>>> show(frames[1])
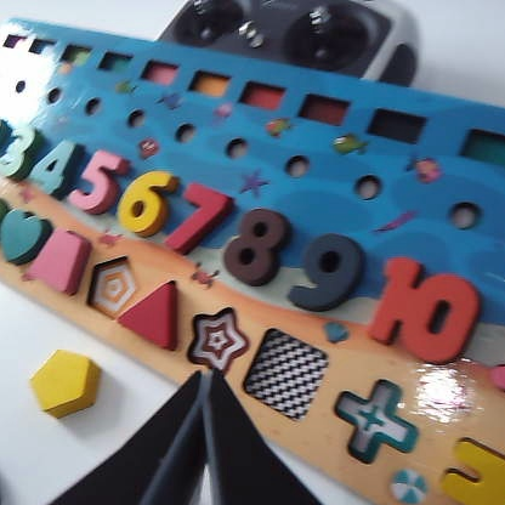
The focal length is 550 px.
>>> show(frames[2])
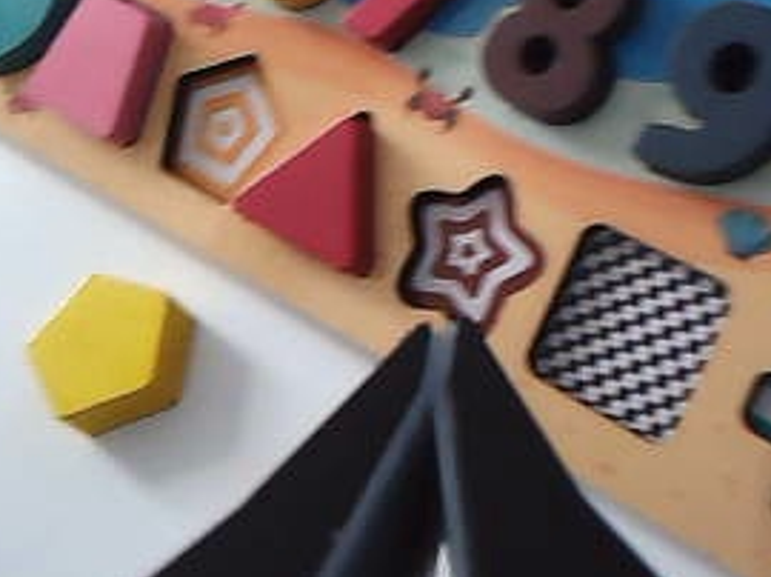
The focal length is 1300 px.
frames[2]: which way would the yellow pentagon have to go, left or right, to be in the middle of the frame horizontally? right
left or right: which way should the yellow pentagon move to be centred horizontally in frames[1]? right
